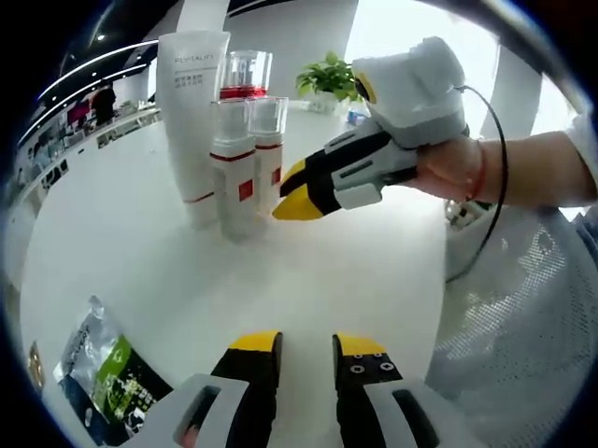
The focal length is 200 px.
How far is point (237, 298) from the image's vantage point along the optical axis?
5.40 inches

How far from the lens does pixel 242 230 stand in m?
0.171

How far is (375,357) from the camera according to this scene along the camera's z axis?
2.95 inches

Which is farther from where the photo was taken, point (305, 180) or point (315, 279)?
point (305, 180)

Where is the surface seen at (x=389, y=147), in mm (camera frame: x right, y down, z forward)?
(59, -70, 124)

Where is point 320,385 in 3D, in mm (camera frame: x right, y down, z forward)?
(8, 90, 102)

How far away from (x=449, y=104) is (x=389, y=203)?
0.199 m

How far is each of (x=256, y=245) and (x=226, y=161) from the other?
83mm

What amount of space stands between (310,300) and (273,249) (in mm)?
58

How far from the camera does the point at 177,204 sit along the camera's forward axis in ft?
0.657

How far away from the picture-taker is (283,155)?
332mm

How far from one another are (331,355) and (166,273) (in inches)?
5.78

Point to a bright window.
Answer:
[392, 23]

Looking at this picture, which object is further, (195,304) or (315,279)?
(315,279)

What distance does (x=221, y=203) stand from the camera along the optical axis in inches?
5.75

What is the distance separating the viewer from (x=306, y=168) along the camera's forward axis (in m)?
0.180

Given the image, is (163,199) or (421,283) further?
(163,199)

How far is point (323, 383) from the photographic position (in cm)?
10.3
